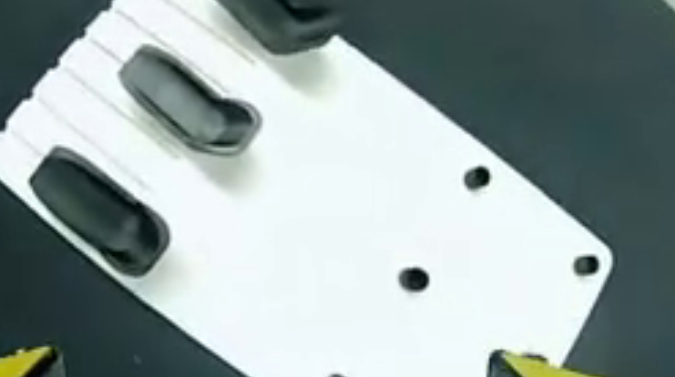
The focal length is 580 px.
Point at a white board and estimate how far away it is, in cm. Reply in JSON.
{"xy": [299, 239], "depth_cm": 26.3}
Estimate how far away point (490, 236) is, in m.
0.273
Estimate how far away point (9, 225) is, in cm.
25.6
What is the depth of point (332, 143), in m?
0.276
